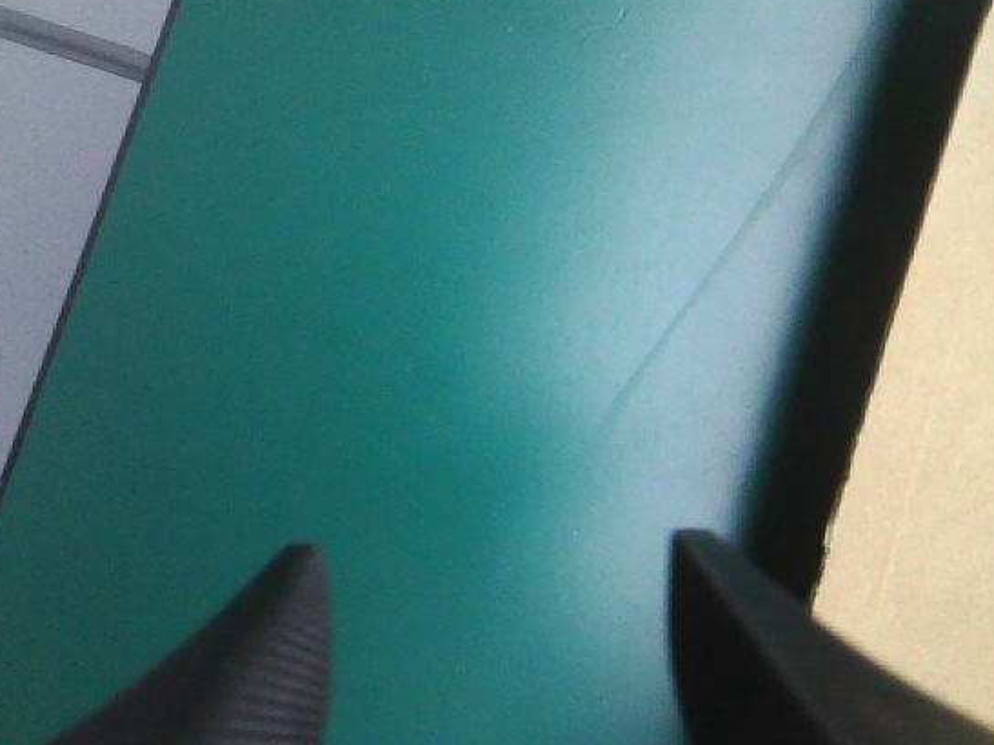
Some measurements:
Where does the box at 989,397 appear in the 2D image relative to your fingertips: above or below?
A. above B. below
A. above
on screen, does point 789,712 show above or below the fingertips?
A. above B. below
B. below
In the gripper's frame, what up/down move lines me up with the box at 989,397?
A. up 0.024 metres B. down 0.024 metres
B. down 0.024 metres
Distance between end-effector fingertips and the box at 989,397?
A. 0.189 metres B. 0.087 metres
A. 0.189 metres
